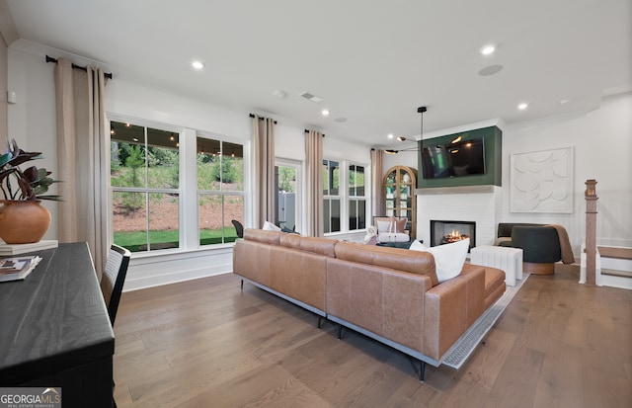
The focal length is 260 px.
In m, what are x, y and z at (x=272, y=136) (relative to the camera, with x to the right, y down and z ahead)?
(-0.82, -1.25, 4.81)

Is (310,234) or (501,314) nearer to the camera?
(501,314)

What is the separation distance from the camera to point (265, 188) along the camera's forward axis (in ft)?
15.1

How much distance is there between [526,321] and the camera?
250cm

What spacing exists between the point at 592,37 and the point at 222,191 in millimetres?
4915

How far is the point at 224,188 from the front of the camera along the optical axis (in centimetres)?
445

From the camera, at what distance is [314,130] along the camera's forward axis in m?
5.65

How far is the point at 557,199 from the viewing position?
4.85 m

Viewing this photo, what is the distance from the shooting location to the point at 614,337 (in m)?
2.19

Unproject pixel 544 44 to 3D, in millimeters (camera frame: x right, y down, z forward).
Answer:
(2375, -1651, 2682)

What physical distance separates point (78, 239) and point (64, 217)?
0.30 metres

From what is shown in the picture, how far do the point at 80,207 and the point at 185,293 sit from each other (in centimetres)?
158

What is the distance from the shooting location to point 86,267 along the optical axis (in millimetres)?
1183

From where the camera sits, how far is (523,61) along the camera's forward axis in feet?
9.87

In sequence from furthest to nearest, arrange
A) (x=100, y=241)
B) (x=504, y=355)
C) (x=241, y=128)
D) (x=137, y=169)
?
(x=241, y=128), (x=137, y=169), (x=100, y=241), (x=504, y=355)

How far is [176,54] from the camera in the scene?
2.92m

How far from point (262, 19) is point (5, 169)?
215 centimetres

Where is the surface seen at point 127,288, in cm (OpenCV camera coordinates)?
(-246, 111, 338)

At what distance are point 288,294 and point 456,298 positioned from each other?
5.20 feet

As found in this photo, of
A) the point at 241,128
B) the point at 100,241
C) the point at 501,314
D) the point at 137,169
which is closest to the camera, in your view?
the point at 501,314

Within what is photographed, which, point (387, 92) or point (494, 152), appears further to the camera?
point (494, 152)

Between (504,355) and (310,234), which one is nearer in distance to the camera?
(504,355)

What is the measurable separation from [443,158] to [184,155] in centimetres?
517
